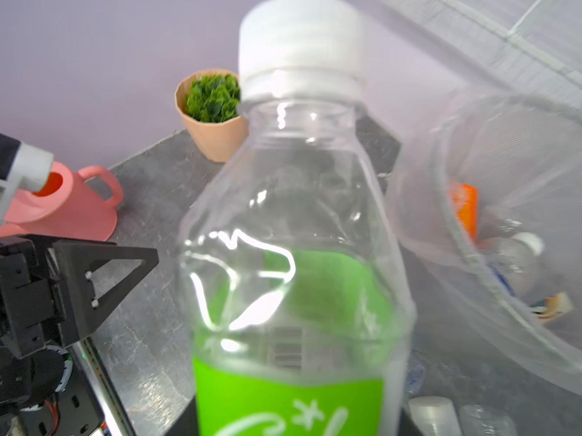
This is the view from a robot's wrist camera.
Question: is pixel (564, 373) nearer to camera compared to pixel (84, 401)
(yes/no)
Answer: Yes

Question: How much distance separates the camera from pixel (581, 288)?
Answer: Approx. 0.285 m

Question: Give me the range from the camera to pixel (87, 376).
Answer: Approx. 0.363 m

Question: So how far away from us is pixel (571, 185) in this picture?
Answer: Approx. 0.293 m

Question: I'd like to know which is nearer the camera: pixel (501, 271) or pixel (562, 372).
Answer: Pixel (562, 372)

